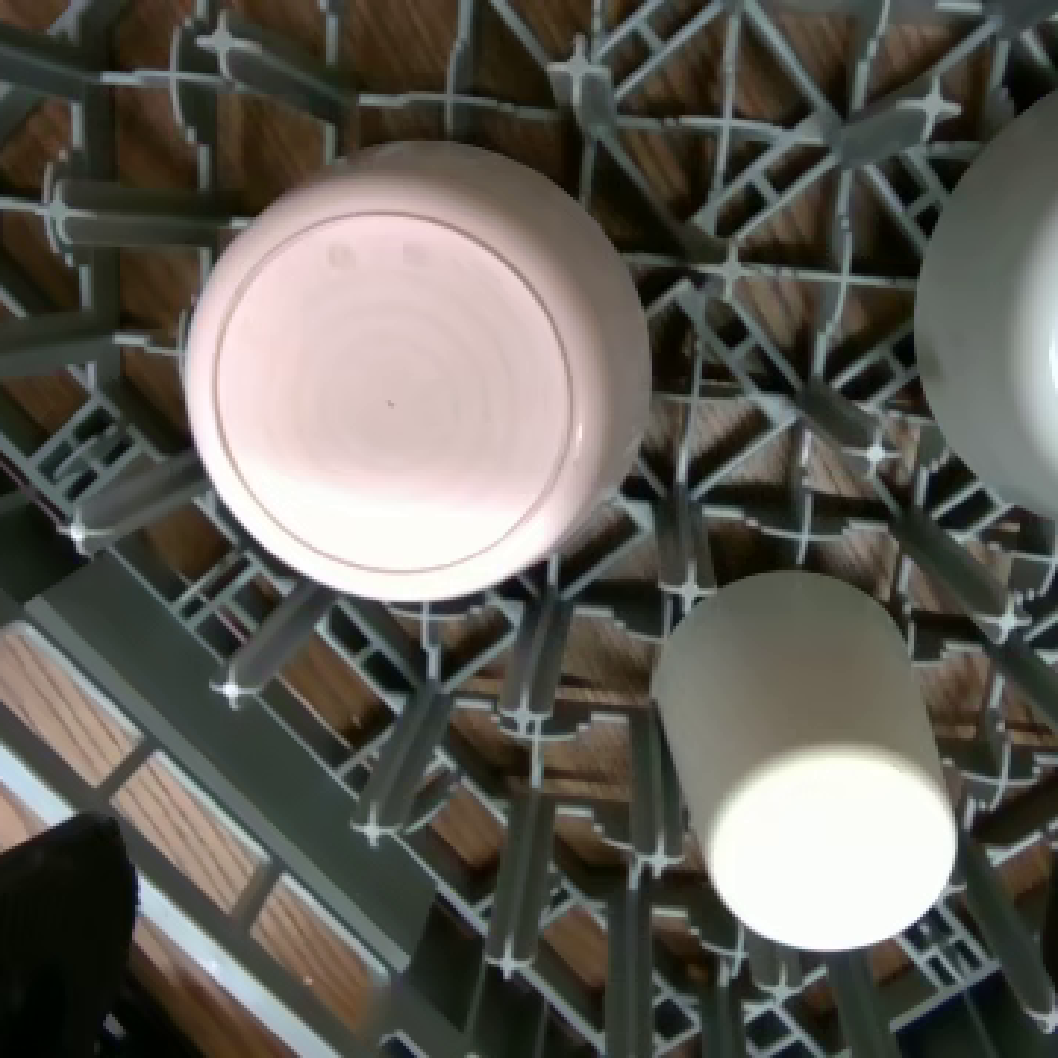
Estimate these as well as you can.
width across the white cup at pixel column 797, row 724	6.1 cm
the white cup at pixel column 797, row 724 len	10.1 cm
